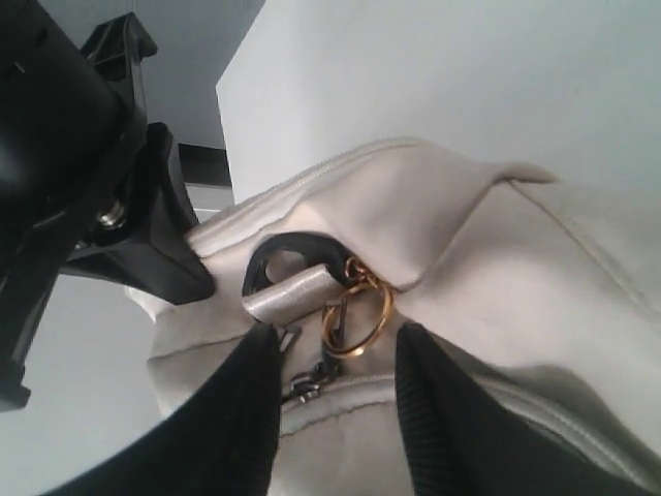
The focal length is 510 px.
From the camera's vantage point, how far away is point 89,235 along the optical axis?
0.551 feet

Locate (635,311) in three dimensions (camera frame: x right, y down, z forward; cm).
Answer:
(5.9, 1.7, 10.0)

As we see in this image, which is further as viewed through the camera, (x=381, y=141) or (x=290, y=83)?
(x=290, y=83)

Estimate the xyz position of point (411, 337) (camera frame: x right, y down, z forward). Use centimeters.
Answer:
(1.8, 2.5, 11.3)

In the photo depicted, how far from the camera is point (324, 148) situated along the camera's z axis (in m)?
0.448

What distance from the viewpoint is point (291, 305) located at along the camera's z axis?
0.189 metres

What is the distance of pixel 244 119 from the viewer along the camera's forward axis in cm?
59.6

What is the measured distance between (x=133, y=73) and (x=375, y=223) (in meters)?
0.104

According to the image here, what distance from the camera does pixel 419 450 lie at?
11.2 cm

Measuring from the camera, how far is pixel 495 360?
0.133 meters

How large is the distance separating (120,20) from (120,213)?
89mm

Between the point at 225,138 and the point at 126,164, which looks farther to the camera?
the point at 225,138

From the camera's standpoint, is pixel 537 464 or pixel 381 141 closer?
pixel 537 464

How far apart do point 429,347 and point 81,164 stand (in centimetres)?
11.9

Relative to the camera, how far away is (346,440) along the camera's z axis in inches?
6.14

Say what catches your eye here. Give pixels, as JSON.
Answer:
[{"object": "gold ring", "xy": [358, 318]}]

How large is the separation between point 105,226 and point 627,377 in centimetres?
15.0

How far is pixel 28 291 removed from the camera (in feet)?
0.467
